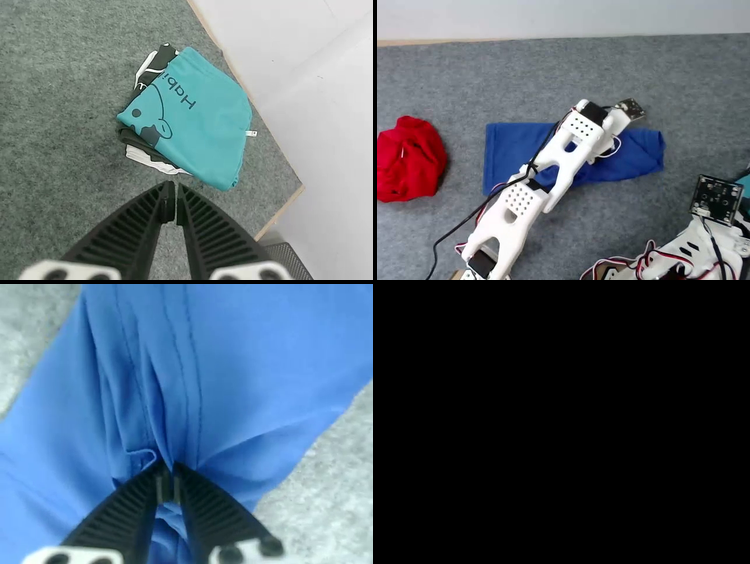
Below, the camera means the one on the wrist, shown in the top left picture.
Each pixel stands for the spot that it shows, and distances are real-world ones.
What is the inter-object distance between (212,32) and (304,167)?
0.321m

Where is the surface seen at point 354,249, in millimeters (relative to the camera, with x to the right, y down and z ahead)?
(323, 218, 524)

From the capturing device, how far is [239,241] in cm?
8.9

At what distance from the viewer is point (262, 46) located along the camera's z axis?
47.5 centimetres

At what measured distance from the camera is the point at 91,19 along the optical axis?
0.361m

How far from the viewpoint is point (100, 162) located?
0.946 ft

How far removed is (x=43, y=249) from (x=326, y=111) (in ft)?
1.462

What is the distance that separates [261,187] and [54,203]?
0.962ft

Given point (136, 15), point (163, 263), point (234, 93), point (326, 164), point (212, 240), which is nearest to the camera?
point (212, 240)

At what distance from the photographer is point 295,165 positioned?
1.728ft

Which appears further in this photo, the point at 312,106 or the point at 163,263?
the point at 312,106

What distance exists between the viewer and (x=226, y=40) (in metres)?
0.514

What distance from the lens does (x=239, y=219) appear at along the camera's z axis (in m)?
0.366

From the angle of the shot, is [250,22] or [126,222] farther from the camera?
[250,22]

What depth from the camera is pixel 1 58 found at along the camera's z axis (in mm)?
273

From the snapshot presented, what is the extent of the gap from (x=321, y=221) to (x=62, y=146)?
51.2 cm

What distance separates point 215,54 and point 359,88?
0.800 feet

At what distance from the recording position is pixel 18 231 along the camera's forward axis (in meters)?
0.223

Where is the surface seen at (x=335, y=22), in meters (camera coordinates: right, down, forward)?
(0.214, -0.175, 0.392)

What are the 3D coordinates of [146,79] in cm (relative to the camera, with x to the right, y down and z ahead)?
(-5.9, -7.8, 33.6)

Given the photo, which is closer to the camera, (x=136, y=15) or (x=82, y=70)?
(x=82, y=70)

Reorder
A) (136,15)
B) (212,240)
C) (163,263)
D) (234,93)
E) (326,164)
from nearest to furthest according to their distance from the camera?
(212,240) < (163,263) < (234,93) < (136,15) < (326,164)

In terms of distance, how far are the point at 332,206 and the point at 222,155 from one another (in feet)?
1.092
